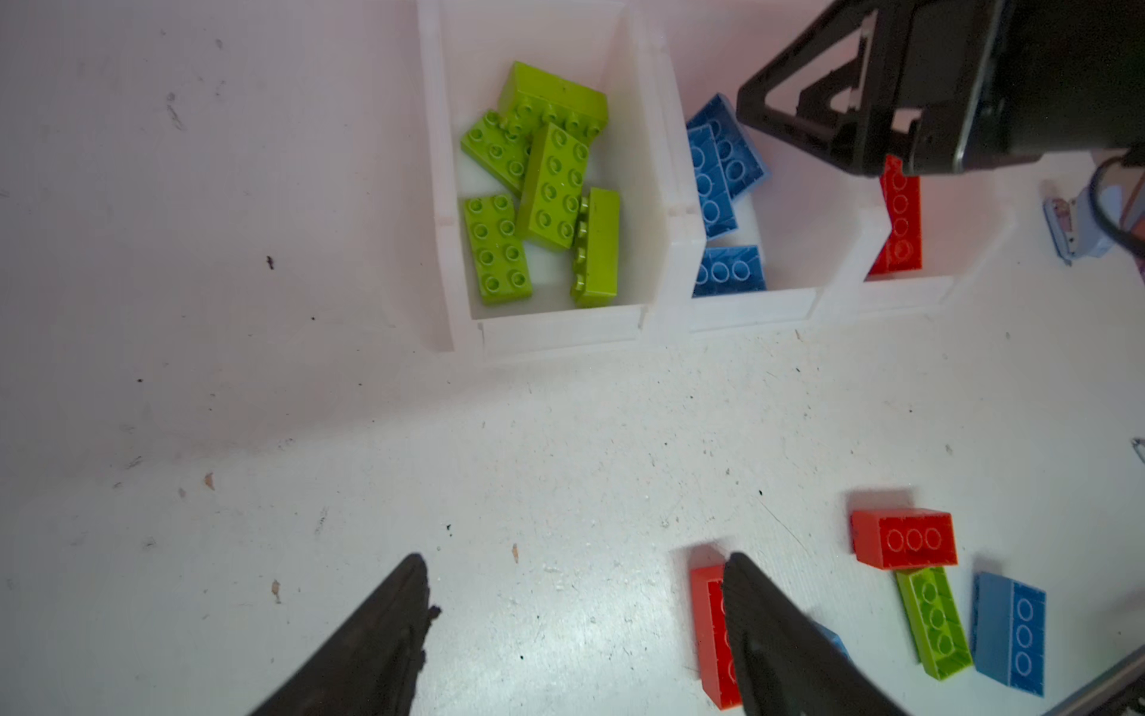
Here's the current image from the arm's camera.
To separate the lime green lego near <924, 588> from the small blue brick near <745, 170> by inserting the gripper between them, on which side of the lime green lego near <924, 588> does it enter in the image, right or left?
left

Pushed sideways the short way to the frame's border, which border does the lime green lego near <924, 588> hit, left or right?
right

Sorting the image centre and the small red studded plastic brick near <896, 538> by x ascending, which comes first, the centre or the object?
the centre

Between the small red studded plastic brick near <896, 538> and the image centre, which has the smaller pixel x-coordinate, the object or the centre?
the centre

